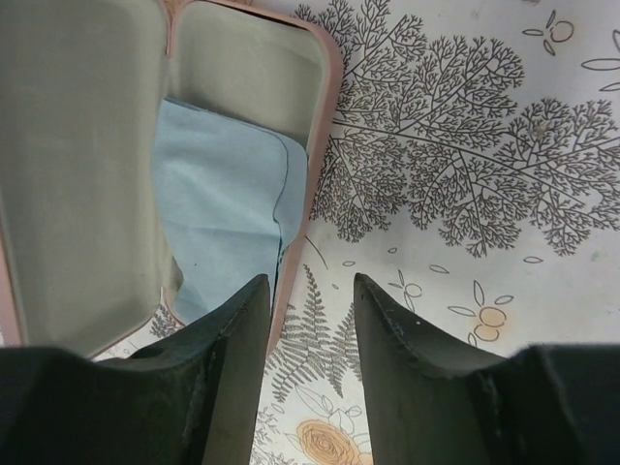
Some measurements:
How far away does the spot at (413, 414) sit from the point where this was shot? A rough figure will do.
6 cm
How far away does the spot at (309, 387) sit from the point where this was shot? A rough figure will do.
21 cm
How far away does the spot at (308, 405) sit from the point where this was shot? A rough figure will do.
22 cm
How far away does the spot at (417, 449) sit from the point where this was shot? A rough figure will do.
7 cm
